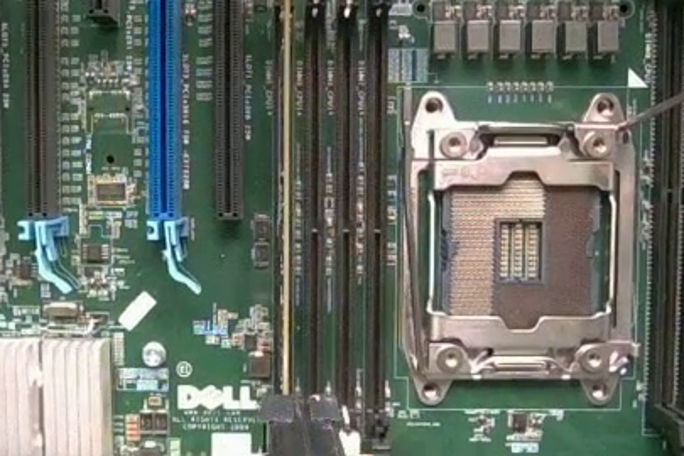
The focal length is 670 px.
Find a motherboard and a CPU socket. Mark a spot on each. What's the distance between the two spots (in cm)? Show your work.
Motherboard: at (299, 78), depth ~ 21.8 cm
CPU socket: at (517, 260), depth ~ 21.8 cm
Difference across the image ~ 9.3 cm
Depth difference = 21.8 - 21.8 = 0.0 cm
Total distance = sqrt(difference across the image**2 + depth difference**2) = sqrt(9.3**2 + 0.0**2) = 9.3 cm
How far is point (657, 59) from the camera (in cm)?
21.5
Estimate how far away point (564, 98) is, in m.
0.218
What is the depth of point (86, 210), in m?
0.223
